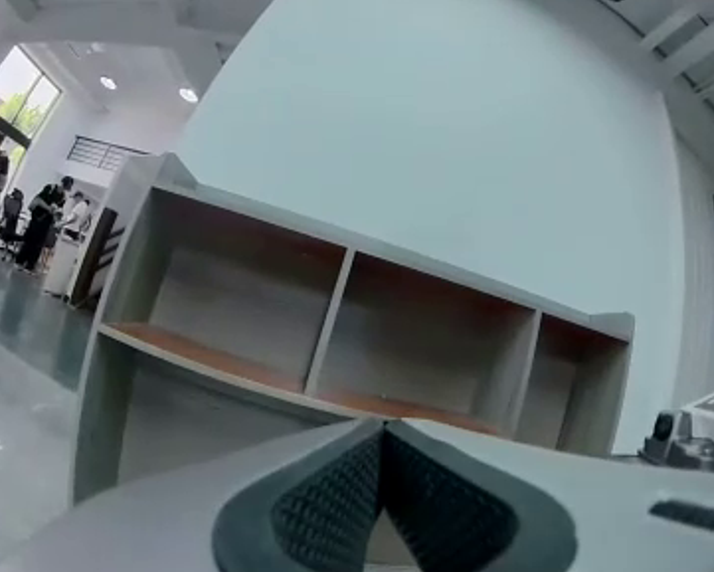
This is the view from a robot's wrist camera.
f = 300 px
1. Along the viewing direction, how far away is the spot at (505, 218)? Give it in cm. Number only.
58.5
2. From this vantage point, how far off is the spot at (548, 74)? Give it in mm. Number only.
671
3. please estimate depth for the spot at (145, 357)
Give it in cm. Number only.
47.0
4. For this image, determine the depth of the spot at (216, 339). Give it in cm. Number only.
49.7
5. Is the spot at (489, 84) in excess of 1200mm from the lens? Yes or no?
no
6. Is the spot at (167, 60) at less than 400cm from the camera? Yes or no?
yes
